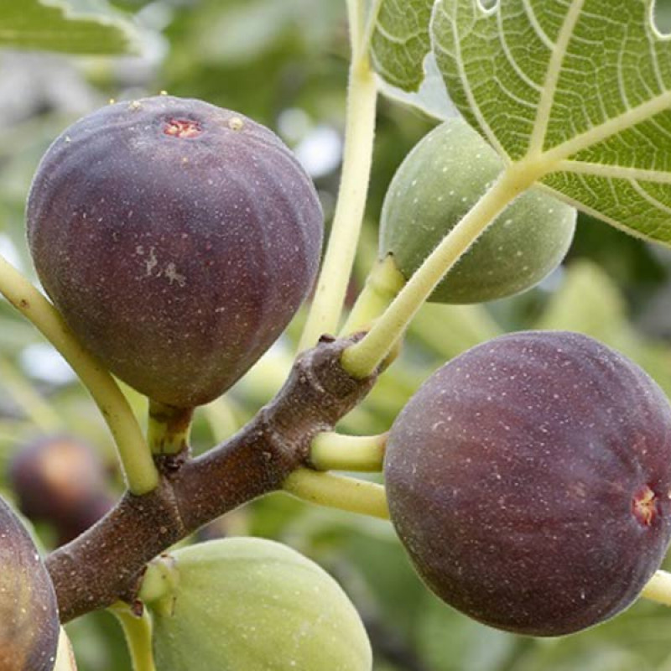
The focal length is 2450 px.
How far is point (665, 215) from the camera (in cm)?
39.0
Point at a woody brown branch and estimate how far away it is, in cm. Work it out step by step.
Pixel: (207, 486)
Endpoints: (59, 599), (373, 377)
Size in pixels = √((373 - 59)² + (599 - 377)²) = 385 px
Actual size ≈ 6.2 cm
Distance = focal length · actual size / size in pixels = 2450 · 6.2 / 385 = 39.5 cm
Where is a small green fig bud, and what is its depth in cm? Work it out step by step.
Pixel: (447, 204)
Endpoints: (397, 172), (549, 271)
Size in pixels = √((549 - 397)² + (271 - 172)²) = 181 px
Actual size ≈ 3.2 cm
Distance = focal length · actual size / size in pixels = 2450 · 3.2 / 181 = 43.3 cm
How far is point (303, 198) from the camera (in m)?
0.391
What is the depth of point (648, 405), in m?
0.375
